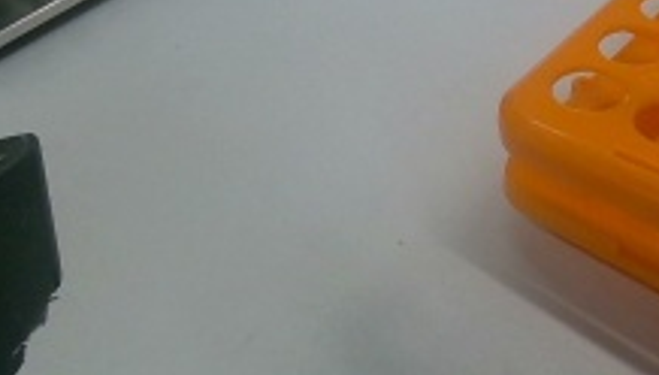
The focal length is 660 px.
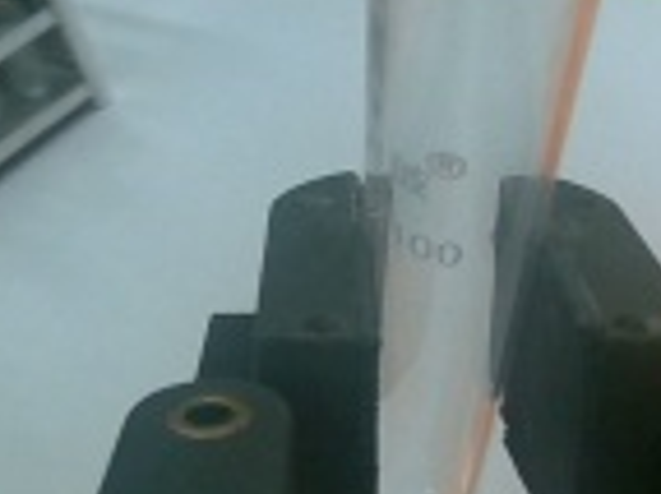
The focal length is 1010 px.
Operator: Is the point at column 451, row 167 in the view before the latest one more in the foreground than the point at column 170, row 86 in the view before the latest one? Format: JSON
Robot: {"estimate": true}
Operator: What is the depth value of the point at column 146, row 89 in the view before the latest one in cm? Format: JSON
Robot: {"estimate_cm": 28}
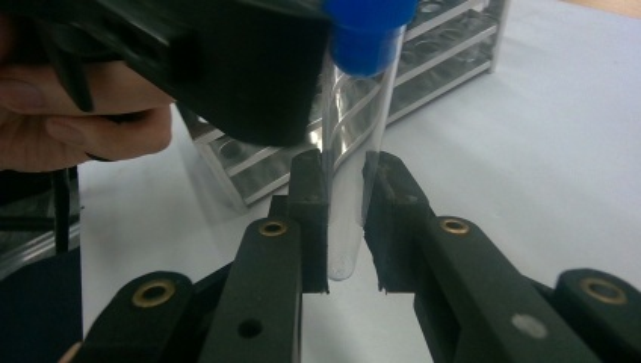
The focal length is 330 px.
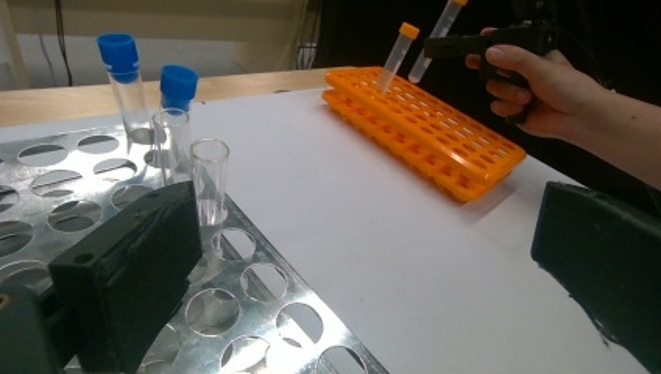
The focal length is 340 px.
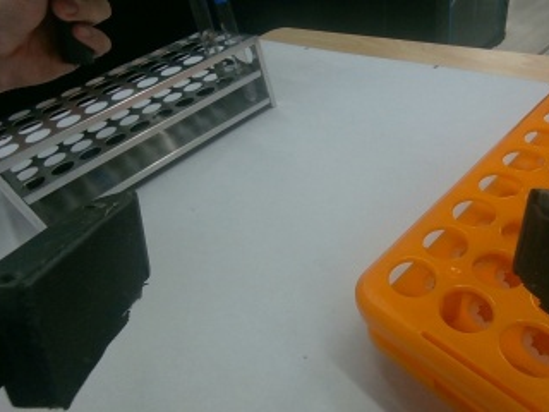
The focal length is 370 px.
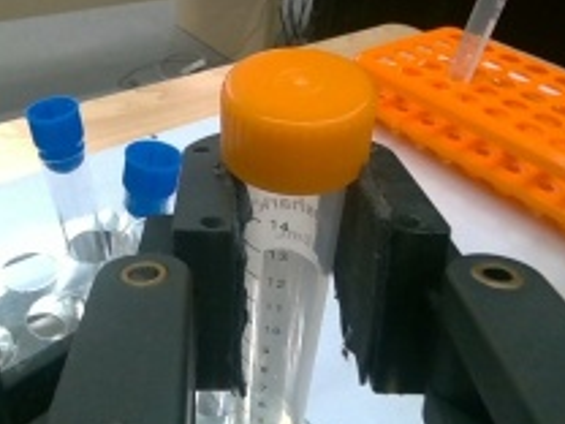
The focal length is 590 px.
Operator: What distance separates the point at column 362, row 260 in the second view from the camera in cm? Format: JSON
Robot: {"estimate_cm": 9}
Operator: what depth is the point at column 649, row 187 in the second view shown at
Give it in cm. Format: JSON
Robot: {"estimate_cm": 28}
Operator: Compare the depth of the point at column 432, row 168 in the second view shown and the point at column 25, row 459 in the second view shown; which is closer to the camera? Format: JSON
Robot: {"estimate": "point at column 432, row 168 in the second view shown"}
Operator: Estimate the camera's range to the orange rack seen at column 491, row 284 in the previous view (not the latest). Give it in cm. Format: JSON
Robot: {"estimate_cm": 13}
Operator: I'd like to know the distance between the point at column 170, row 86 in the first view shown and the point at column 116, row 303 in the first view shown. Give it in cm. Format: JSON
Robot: {"estimate_cm": 11}
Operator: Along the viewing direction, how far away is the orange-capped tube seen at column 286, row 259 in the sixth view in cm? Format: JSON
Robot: {"estimate_cm": 10}
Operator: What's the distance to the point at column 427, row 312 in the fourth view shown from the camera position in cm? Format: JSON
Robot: {"estimate_cm": 24}
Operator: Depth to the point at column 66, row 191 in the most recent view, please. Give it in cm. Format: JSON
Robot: {"estimate_cm": 18}
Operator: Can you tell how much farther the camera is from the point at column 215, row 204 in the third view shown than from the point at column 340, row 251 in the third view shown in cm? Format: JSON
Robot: {"estimate_cm": 14}
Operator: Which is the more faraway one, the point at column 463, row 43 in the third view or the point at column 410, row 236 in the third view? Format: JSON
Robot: {"estimate": "point at column 463, row 43 in the third view"}
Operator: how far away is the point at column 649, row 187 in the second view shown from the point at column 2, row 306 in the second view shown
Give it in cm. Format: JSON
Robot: {"estimate_cm": 19}
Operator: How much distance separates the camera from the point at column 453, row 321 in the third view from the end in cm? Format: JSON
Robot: {"estimate_cm": 24}
